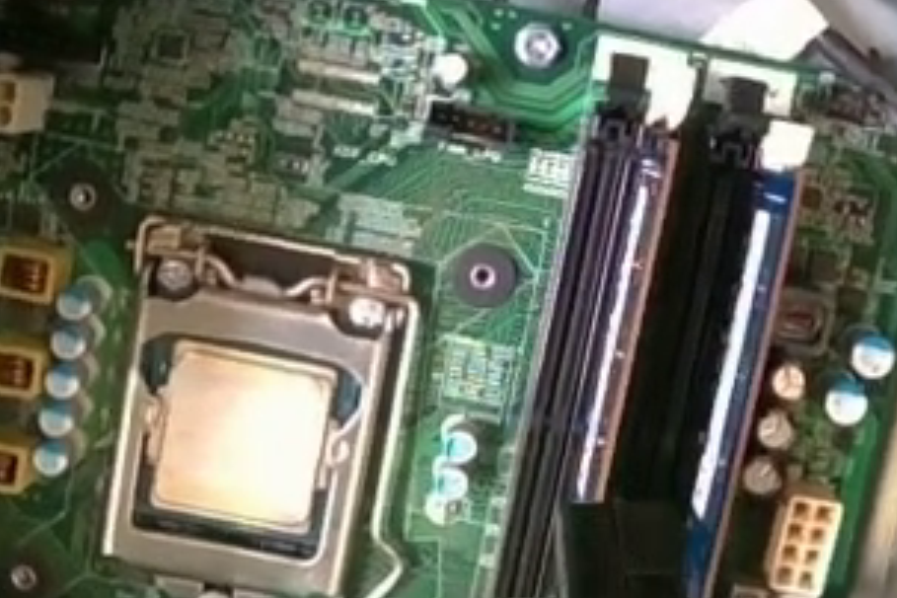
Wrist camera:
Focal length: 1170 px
gripper aperture needed for the CPU socket at x=273, y=344 (cm)?
=> 5 cm
